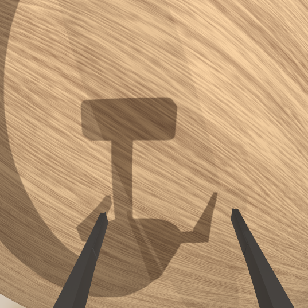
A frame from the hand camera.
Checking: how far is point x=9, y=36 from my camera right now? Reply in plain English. The range from the camera to point x=9, y=36 is 12.3 centimeters.
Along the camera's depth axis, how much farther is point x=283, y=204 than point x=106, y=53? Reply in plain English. Measured from the camera, point x=283, y=204 sits behind point x=106, y=53 by 5.3 centimeters.
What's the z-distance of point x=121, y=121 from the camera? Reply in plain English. The depth of point x=121, y=121 is 15.3 centimeters.
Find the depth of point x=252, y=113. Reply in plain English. As far as I can tell, point x=252, y=113 is 14.4 centimeters from the camera.
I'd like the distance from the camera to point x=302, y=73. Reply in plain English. From where the picture was taken, point x=302, y=73 is about 12.6 centimeters away.
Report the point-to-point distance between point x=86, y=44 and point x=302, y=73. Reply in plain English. The straight-line distance between point x=86, y=44 and point x=302, y=73 is 16.4 centimeters.
